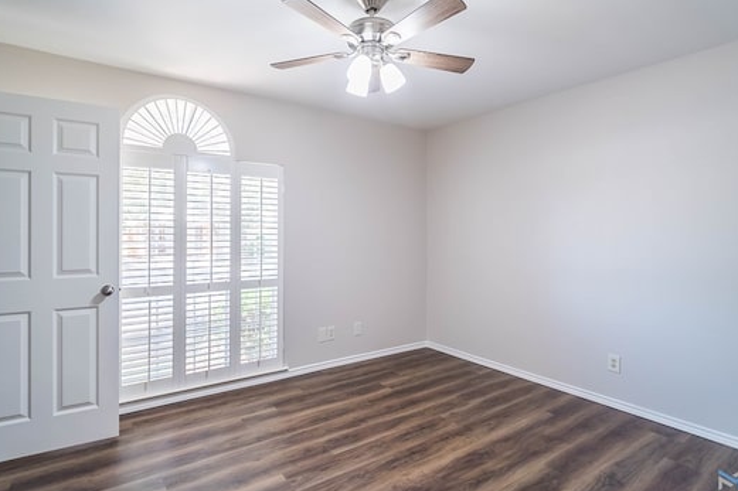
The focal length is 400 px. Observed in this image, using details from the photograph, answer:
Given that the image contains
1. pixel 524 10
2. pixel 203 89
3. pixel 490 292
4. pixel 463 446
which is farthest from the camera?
pixel 490 292

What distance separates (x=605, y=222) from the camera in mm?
3164

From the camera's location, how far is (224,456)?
233 cm

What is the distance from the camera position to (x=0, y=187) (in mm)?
2111

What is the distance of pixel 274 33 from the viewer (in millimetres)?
2305

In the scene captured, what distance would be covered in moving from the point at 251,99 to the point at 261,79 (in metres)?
0.37

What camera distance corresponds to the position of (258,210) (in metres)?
3.37

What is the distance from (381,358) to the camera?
4178 mm

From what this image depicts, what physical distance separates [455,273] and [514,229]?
2.77 feet

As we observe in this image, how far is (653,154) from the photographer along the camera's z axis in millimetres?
2896

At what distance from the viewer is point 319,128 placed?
3.74 meters

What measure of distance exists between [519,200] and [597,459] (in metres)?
2.09

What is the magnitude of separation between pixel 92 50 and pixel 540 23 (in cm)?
280

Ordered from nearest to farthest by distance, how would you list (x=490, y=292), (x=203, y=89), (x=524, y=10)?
(x=524, y=10) < (x=203, y=89) < (x=490, y=292)

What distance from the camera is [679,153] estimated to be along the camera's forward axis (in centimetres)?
279

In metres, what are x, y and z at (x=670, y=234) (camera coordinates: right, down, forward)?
(2.04, -0.08, 2.85)

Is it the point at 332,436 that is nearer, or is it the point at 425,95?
the point at 332,436

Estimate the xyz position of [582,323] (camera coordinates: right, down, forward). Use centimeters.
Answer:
(169, 61, 332)

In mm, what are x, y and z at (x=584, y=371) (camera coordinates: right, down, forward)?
(1696, 992, 3315)

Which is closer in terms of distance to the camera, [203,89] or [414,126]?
[203,89]

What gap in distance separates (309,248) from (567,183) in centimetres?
228

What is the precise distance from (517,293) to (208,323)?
2719 millimetres

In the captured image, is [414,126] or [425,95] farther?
[414,126]
